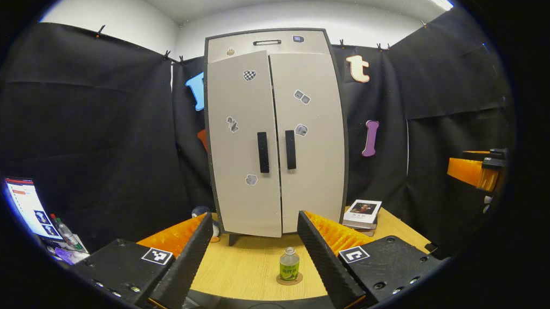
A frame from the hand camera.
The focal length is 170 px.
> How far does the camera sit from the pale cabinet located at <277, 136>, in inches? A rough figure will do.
The pale cabinet located at <277, 136> sits about 21 in away.
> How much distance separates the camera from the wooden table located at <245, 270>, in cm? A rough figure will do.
It's 49 cm away.
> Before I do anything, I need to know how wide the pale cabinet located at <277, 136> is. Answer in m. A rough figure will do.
Around 0.48 m across.
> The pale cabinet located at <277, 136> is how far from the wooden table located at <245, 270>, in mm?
Best guess: 607 mm.
